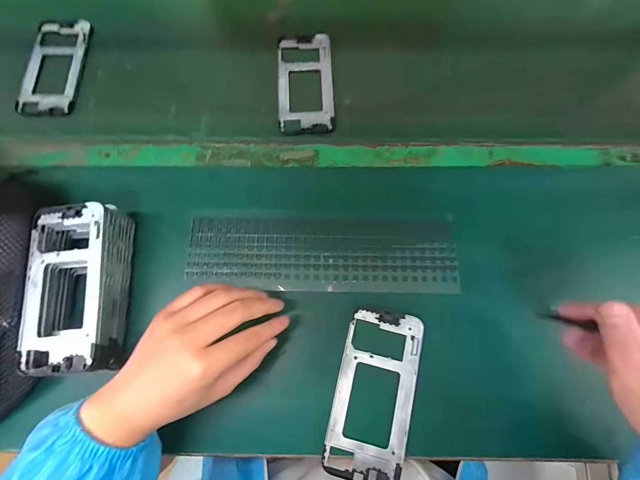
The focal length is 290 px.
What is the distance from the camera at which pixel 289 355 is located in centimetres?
31.4

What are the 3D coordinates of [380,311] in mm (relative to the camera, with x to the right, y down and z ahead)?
(65, 76, 314)

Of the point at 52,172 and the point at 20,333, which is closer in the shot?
the point at 20,333

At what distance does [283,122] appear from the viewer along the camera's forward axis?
394 millimetres

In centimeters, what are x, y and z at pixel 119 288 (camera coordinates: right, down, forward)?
(-20.8, 5.0, 30.3)

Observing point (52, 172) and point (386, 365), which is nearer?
point (386, 365)

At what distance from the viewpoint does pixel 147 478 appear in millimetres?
243

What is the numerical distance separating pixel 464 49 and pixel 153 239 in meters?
0.487

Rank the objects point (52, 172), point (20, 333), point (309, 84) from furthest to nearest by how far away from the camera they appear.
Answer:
point (309, 84)
point (52, 172)
point (20, 333)

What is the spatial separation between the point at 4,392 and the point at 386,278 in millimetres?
391

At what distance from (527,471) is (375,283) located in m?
1.046

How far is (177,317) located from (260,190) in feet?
0.594

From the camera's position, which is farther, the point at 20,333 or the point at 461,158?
the point at 461,158

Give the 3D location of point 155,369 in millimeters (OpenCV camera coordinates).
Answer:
(-121, 95, 215)

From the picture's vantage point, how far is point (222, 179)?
35.9 cm

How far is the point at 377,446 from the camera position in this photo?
0.280 meters

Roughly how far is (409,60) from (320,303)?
37.7 centimetres

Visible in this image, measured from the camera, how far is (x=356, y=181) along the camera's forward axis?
1.187ft

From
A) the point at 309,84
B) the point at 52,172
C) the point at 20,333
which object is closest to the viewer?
the point at 20,333

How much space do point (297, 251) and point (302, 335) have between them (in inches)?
3.68

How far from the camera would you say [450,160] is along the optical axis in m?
0.363

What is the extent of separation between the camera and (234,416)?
0.292 metres

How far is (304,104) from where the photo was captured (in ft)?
1.317
